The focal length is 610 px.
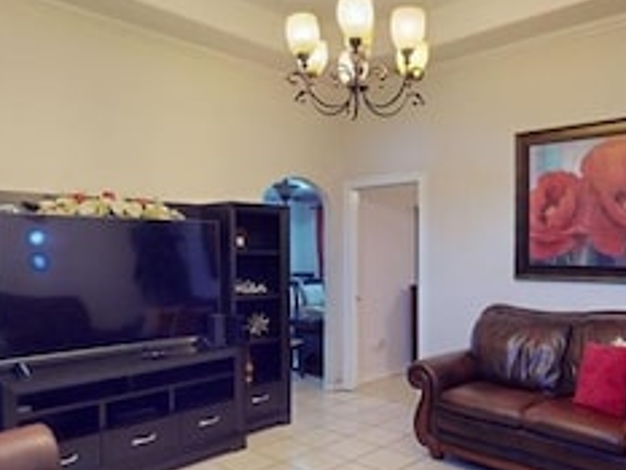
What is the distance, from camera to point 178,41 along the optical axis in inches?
177

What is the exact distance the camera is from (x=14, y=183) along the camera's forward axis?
3.72 m

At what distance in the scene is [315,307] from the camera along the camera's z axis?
6.47 m

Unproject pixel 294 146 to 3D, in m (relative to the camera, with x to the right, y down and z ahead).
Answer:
(-0.14, -0.74, 5.29)

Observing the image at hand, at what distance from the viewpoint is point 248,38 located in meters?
4.53

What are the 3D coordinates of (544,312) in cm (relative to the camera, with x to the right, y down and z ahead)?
(160, 55, 412)

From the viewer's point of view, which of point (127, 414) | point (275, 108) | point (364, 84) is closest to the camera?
point (364, 84)

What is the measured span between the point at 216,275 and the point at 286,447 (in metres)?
1.26

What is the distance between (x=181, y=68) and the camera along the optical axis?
4533 mm

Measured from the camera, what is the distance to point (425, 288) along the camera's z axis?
5.09 metres

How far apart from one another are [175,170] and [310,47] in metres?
1.90

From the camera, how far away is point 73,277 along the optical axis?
11.8ft

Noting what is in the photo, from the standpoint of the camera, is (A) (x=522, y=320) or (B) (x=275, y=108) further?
(B) (x=275, y=108)

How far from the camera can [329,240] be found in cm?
560

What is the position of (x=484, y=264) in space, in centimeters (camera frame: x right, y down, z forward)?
(136, 24, 472)

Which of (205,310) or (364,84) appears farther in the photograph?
(205,310)

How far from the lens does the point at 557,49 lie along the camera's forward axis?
433 centimetres

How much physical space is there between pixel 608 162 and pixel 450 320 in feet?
5.67

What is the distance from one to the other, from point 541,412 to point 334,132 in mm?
3183

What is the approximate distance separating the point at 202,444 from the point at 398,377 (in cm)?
276

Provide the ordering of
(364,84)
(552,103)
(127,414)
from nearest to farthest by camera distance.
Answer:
(364,84) → (127,414) → (552,103)

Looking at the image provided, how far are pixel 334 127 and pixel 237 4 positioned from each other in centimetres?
153
